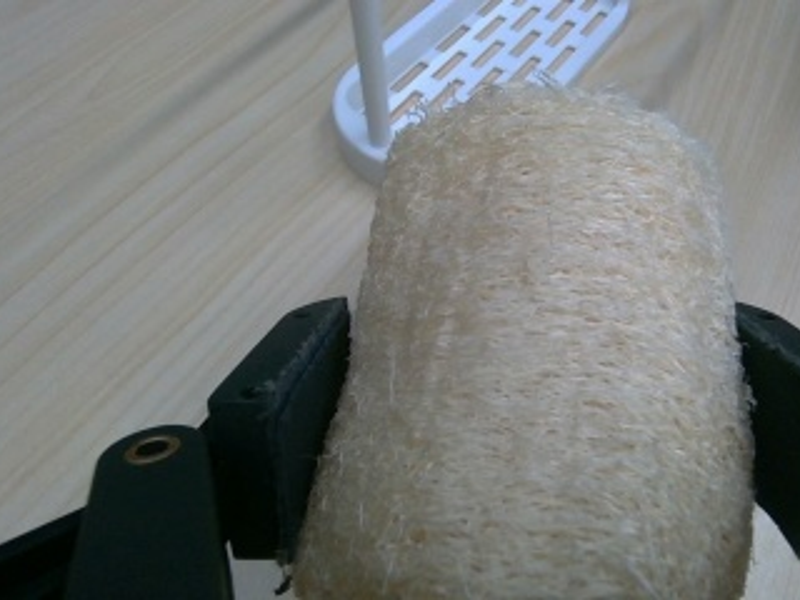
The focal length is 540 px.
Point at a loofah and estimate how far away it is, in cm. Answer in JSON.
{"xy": [536, 363], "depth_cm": 6.4}
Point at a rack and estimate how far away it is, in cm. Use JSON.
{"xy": [498, 58], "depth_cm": 23.1}
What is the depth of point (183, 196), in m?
0.190
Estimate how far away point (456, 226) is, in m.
0.075
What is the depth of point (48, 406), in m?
0.152
